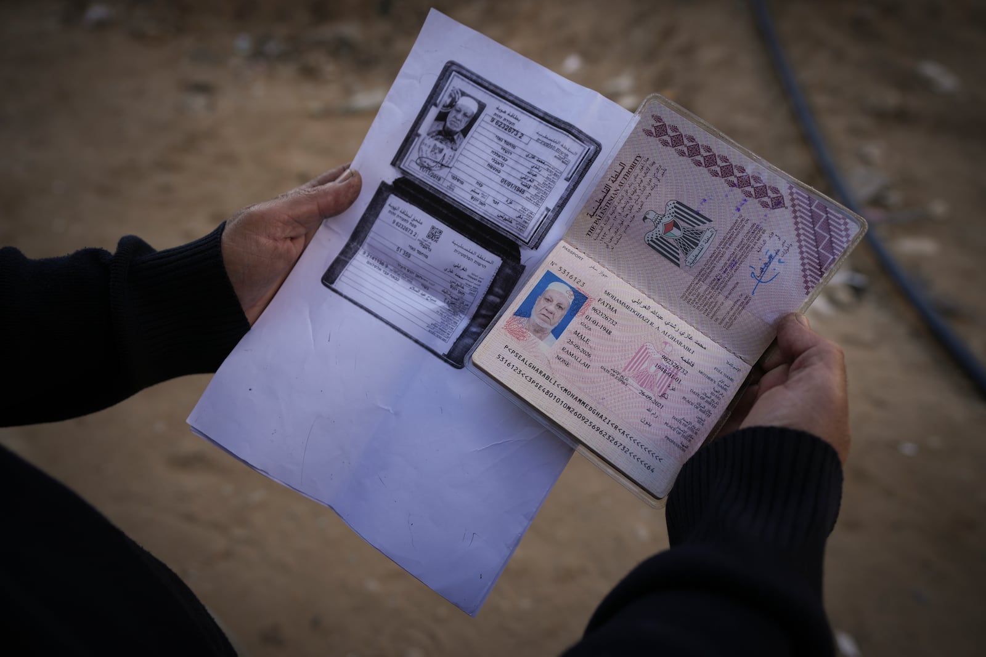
- Work out how far the white paper sheet is from the camera's viewpoint. (Unit: cm) Roughly is fine.
- 39 cm
- Work out how far the point at (41, 409) is from the camera's viewpoint. (Unit: cm) Roughly is fine.
- 36 cm
- Work out how far the point at (245, 418) is from the camera's viewpoint. (Unit: cm) Roughly is fine.
- 39 cm
